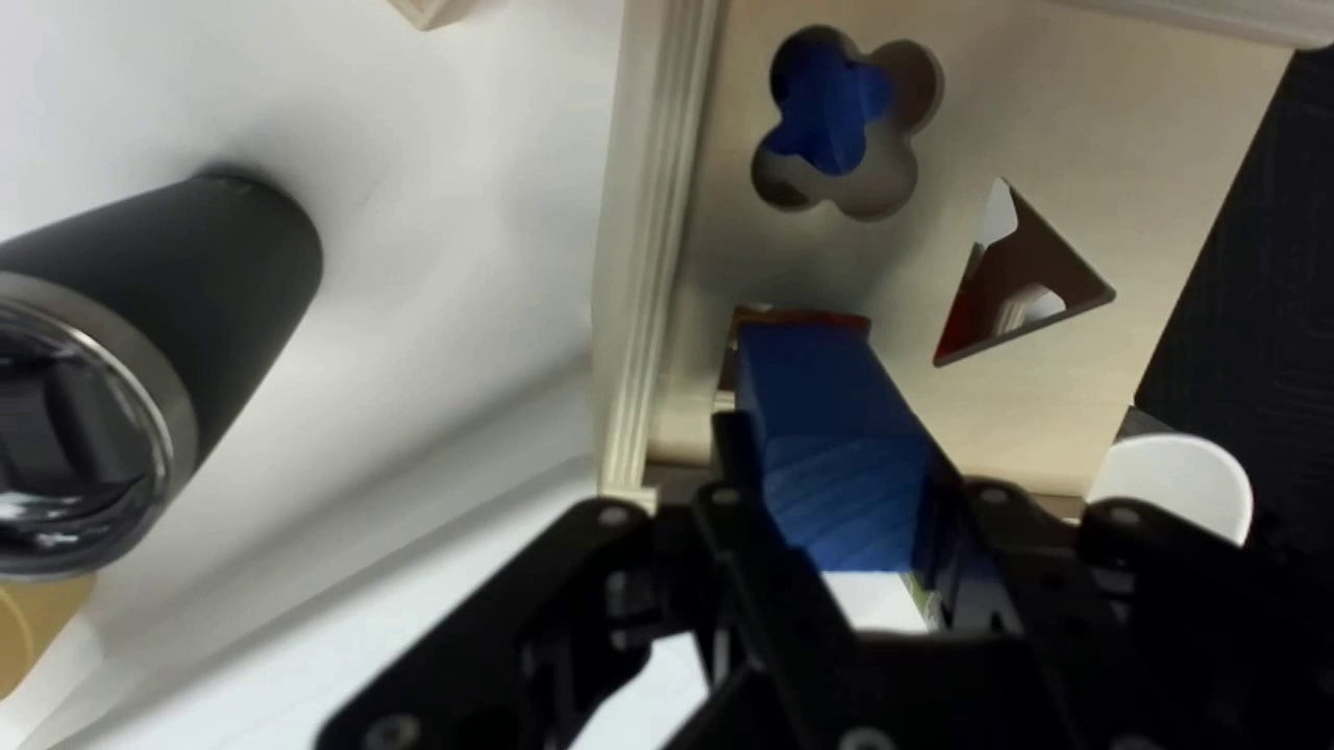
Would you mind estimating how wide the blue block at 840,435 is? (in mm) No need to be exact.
32

